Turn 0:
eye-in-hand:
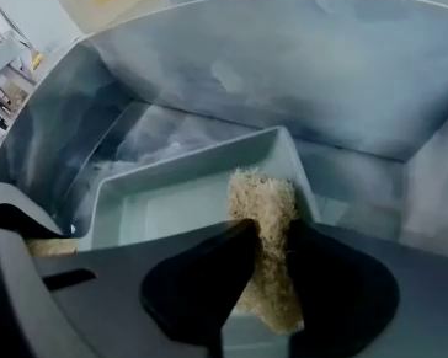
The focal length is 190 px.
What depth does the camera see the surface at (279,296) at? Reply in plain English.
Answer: It's about 4 inches away.
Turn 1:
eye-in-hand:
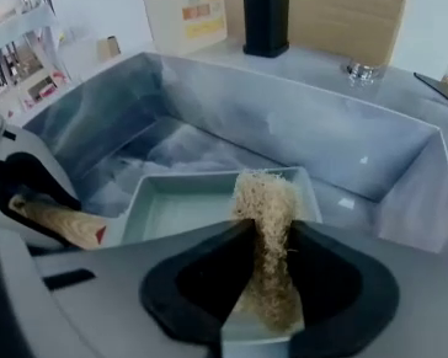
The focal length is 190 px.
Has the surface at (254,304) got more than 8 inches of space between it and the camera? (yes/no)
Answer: No
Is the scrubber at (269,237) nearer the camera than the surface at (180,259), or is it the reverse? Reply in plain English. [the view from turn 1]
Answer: Should be the surface at (180,259).
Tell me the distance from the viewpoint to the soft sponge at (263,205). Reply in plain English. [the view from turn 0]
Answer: Estimated at 4 inches.
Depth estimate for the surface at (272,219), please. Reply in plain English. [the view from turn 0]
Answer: Around 4 inches.
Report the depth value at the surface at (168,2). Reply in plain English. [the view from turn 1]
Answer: About 6 inches.
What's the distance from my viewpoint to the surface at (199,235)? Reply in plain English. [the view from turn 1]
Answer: 4 inches.
